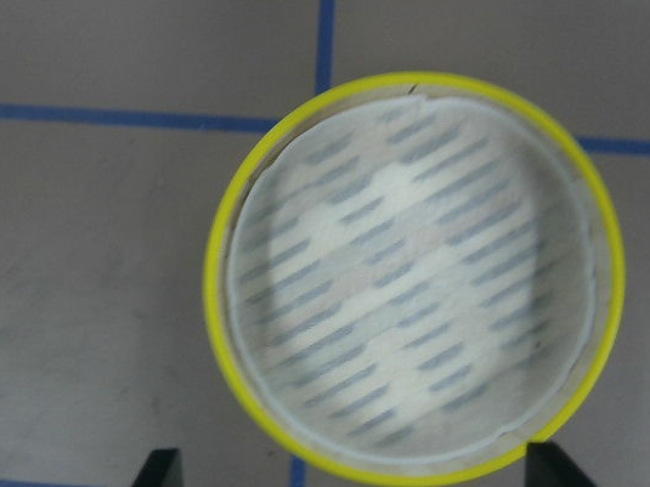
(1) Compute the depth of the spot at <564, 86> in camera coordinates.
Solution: 363 millimetres
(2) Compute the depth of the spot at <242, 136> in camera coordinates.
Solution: 360 millimetres
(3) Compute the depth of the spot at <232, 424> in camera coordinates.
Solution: 356 millimetres
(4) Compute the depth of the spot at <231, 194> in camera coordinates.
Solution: 329 millimetres
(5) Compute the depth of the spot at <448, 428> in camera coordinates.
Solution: 346 millimetres
